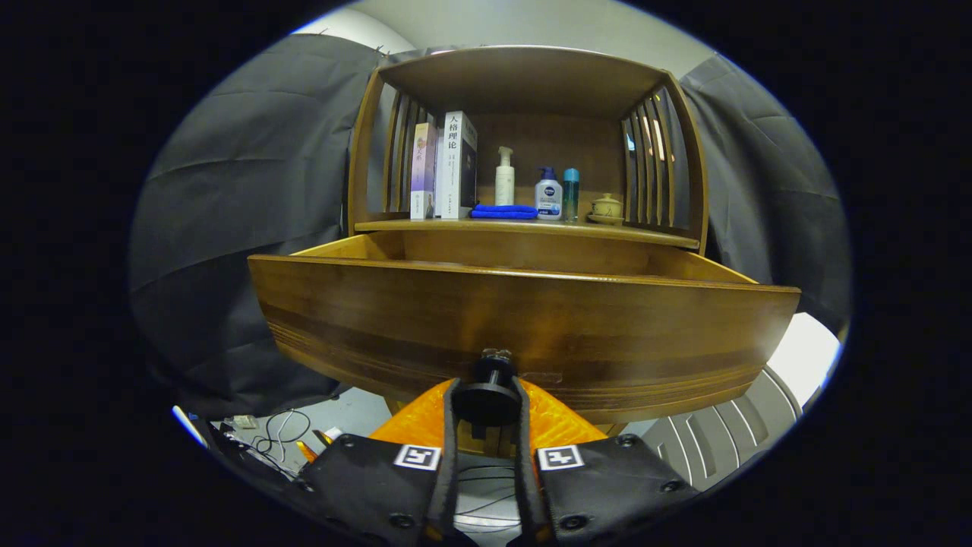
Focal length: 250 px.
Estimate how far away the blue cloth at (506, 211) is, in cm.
50.4
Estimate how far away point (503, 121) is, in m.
0.543
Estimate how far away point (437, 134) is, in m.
0.425
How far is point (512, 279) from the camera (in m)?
0.132
